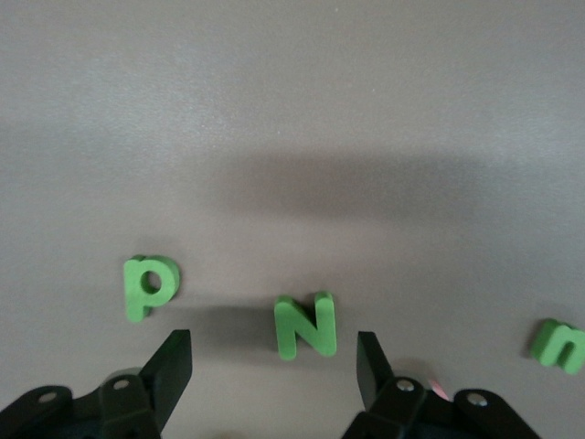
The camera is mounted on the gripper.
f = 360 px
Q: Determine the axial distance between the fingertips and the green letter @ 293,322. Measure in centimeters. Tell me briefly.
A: Roughly 1.4 cm ahead of the tips.
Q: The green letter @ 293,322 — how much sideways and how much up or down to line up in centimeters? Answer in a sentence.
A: Translate 1.0 cm right and 1.2 cm up.
